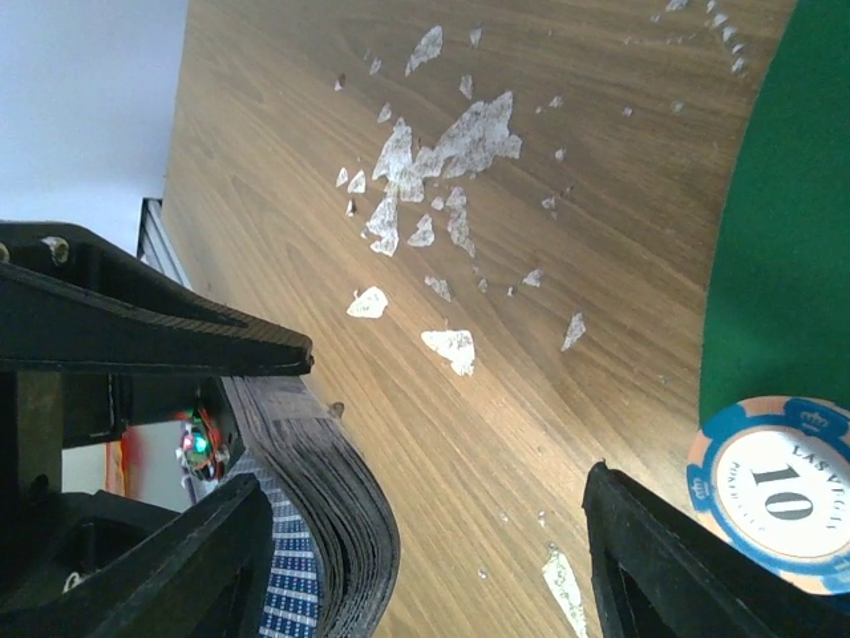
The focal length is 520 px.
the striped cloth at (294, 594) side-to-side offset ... Left: 1 in
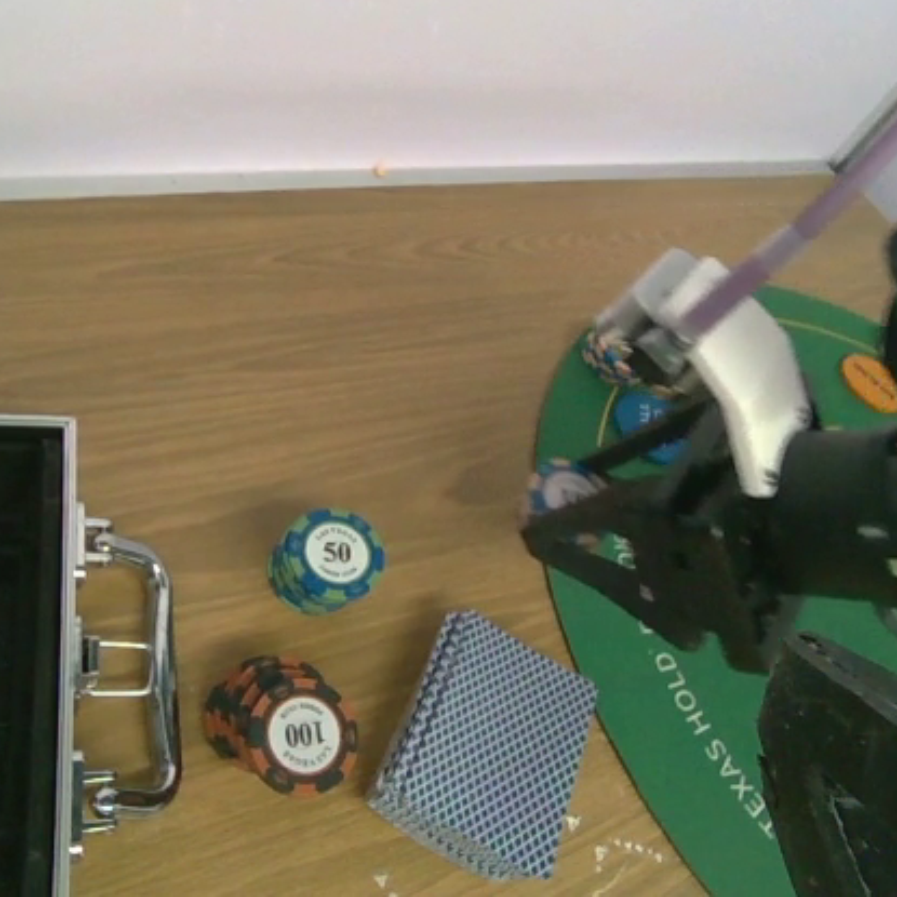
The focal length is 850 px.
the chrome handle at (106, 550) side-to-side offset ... Left: 4 in
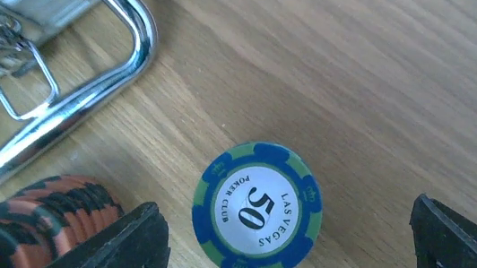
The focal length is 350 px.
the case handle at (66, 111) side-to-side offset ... Left: 3 in
